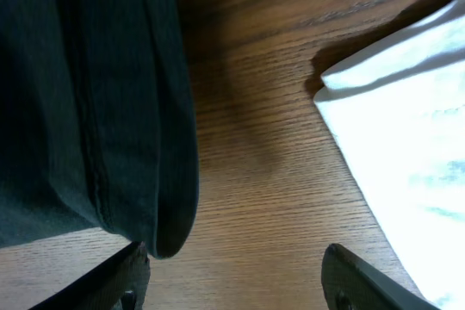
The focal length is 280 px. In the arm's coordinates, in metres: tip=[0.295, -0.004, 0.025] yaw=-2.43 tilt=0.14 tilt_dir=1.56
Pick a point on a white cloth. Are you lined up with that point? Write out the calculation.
White cloth: pixel (414, 99)
Spot straight below the gripper: (242, 192)
Offset right in the picture ≈ 0.053 m
Offset up in the picture ≈ 0.049 m
Picture right, in the arm's axes = (cos(yaw), sin(yaw)) = (cos(-2.43), sin(-2.43)) = (-0.757, -0.653)
Picture up, in the arm's axes = (-sin(yaw), cos(yaw)) = (0.653, -0.757)
Move = offset right × picture right + offset up × picture up = 0.053 × (-0.757, -0.653) + 0.049 × (0.653, -0.757) = (-0.008, -0.072) m
New position = tip + move = (0.295, -0.004) + (-0.008, -0.072) = (0.287, -0.076) m
Length of the move = √((-0.008)² + (-0.072)²) = 0.072 m
Lined up (within 0.02 m)? 0.072 ≥ 0.02, so no
